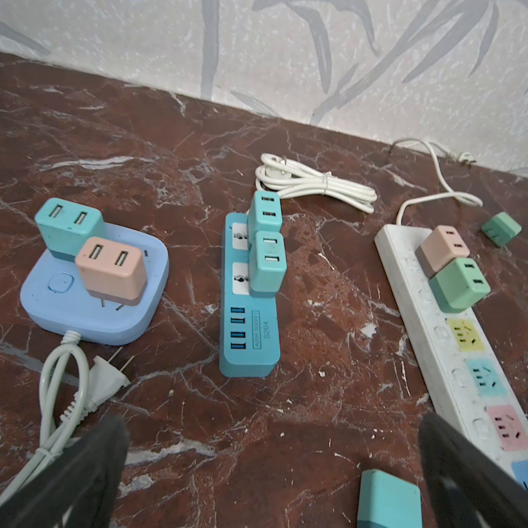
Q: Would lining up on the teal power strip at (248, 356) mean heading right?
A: nope
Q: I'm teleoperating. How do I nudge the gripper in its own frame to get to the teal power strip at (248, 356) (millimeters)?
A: The hand-frame displacement from the fingertips to the teal power strip at (248, 356) is 17 millimeters left, 89 millimeters down and 128 millimeters forward.
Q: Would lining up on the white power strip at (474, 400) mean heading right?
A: yep
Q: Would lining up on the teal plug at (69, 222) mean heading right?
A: nope
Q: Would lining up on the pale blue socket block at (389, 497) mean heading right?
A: yep
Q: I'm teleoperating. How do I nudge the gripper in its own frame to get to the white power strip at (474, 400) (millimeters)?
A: Go 193 millimeters right, 146 millimeters down and 131 millimeters forward.
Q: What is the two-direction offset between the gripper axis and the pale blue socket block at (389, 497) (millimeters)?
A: Shift 90 millimeters right and 160 millimeters down.
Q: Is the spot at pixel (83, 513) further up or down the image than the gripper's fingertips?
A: In the image, the spot at pixel (83, 513) appears further down.
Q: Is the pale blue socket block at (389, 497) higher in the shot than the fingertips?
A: Nope.
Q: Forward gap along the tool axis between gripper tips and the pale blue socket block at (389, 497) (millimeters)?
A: 62 millimeters forward.
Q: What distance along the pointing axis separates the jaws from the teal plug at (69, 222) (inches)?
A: The teal plug at (69, 222): 6.0 inches.
